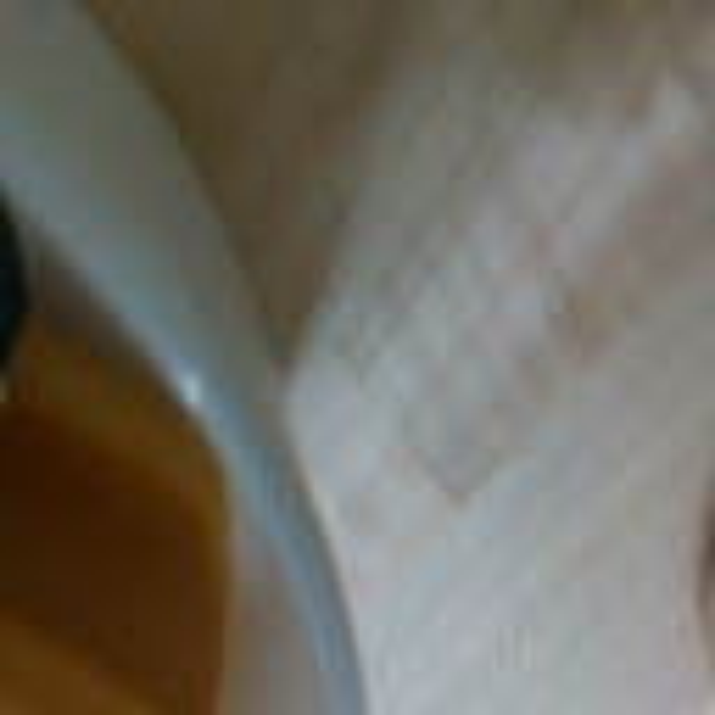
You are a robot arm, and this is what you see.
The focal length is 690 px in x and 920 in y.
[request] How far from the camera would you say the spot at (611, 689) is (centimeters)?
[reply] 14.4 cm
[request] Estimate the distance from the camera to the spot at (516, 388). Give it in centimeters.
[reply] 11.0 cm
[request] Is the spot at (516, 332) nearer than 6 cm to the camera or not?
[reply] No
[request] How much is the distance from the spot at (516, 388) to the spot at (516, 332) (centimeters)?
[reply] 0.8 cm
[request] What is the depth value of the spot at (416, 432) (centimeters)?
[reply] 11.2 cm
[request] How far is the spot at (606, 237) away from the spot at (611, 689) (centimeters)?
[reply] 7.9 cm
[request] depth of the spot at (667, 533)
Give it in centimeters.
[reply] 12.6 cm
